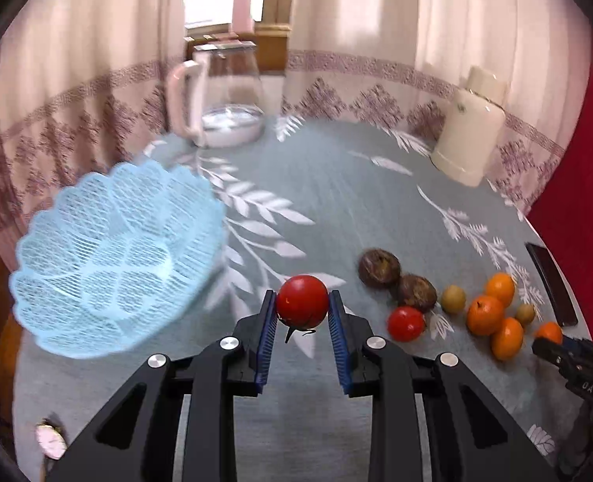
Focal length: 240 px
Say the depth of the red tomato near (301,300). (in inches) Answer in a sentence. It's 4.6 inches away.
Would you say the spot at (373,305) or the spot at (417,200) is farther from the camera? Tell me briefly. The spot at (417,200), I'd say.
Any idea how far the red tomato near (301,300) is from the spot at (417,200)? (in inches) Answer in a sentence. They're about 10.8 inches apart.
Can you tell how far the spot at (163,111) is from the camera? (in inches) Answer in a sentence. That's 19.4 inches.
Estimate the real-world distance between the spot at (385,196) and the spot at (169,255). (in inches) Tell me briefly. About 10.9 inches apart.
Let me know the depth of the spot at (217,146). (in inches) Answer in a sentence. Its depth is about 15.3 inches.
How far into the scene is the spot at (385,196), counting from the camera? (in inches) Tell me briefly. Maybe 12.3 inches.
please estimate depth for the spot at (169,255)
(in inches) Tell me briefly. Close to 8.3 inches.
